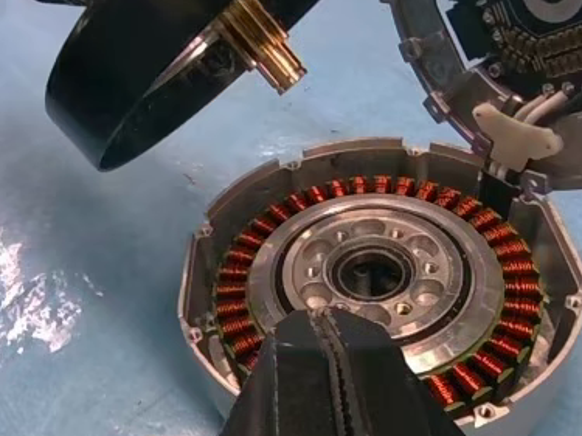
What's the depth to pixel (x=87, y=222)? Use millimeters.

222

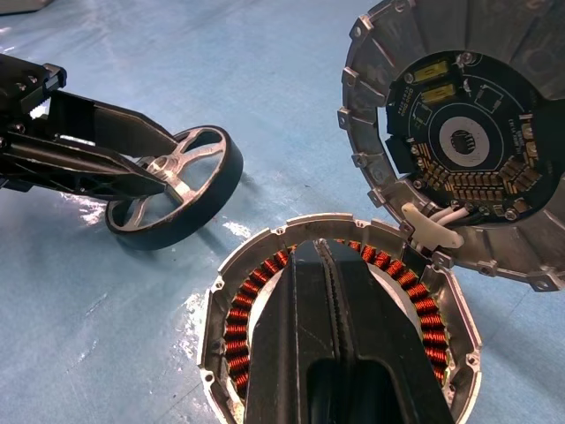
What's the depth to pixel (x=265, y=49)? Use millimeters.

341

